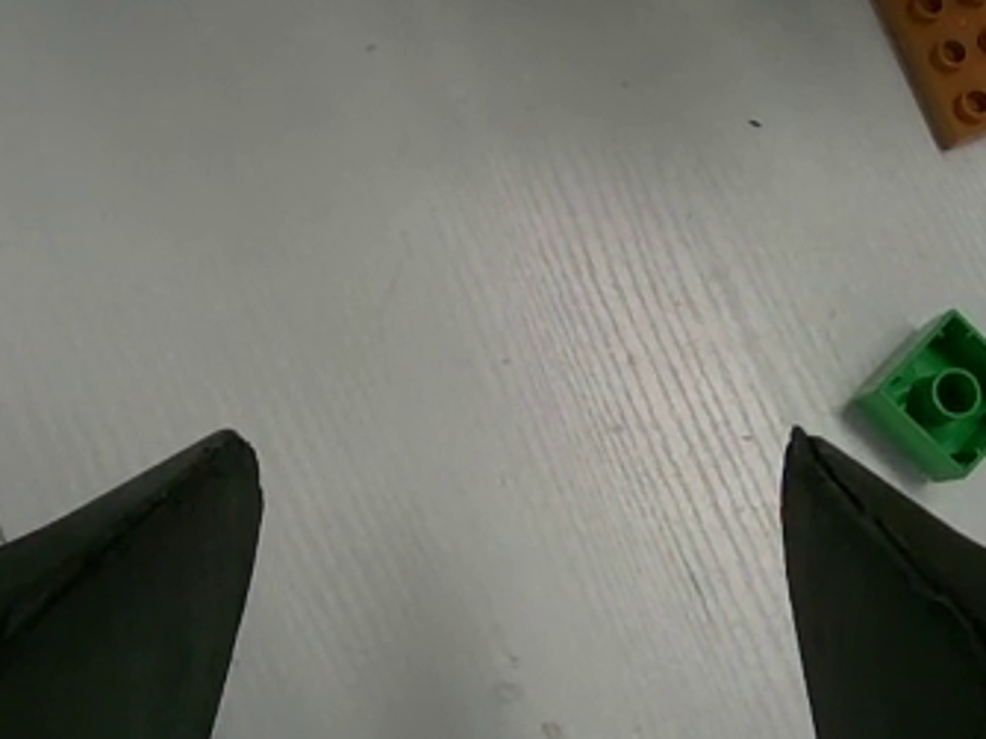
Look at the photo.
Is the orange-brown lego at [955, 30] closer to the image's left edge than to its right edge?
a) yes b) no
b
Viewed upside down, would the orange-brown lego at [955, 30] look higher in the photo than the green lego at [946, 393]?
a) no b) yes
a
